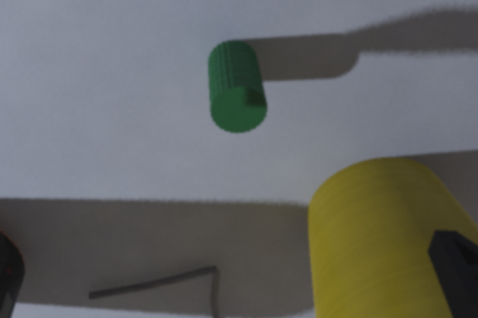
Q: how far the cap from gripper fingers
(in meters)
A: 0.050
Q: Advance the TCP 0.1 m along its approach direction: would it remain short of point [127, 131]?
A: no
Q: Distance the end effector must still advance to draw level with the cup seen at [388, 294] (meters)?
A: 0.019
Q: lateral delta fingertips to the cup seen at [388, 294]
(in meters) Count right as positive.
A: 0.048
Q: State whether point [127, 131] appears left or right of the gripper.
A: left
